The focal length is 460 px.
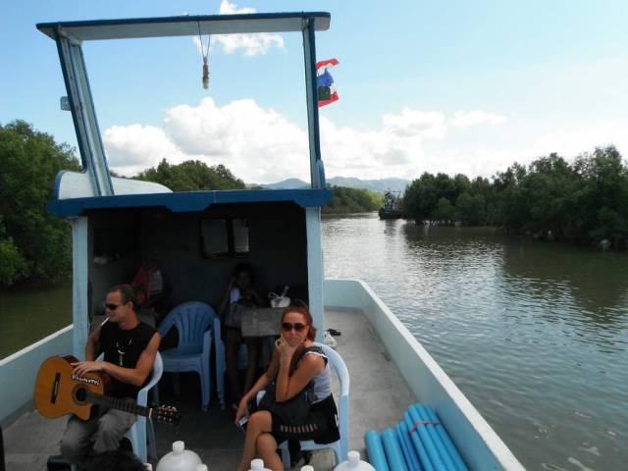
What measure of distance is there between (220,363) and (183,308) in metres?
0.81

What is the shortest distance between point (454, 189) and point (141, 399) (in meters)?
73.9

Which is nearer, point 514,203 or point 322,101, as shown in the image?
point 322,101

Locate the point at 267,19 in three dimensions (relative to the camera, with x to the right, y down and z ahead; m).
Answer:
(-0.42, -1.96, 4.17)

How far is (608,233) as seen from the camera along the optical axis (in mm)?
34219

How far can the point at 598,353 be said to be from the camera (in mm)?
11555

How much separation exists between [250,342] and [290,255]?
1689 millimetres

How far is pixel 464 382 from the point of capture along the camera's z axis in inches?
377

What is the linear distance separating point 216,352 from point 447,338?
9.96 metres

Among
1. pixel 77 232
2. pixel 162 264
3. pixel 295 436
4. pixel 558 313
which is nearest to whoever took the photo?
pixel 295 436

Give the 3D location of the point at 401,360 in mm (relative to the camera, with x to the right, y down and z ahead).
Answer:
(951, 1355, 4984)

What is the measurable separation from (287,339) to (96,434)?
1277mm

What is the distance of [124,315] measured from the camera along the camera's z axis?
3012 millimetres

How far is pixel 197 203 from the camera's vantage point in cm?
360

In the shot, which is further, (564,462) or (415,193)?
(415,193)

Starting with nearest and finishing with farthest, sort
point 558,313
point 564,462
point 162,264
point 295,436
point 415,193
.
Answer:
1. point 295,436
2. point 162,264
3. point 564,462
4. point 558,313
5. point 415,193

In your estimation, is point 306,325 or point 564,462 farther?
point 564,462

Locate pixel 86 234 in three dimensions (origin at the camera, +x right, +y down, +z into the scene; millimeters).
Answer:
(-1850, -12, 3750)

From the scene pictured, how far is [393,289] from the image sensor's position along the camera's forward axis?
20.5 meters

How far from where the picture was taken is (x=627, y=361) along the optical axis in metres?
11.1

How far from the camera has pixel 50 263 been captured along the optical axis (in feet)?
66.4

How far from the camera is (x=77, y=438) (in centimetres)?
276

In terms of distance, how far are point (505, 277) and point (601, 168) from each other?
20.4 meters
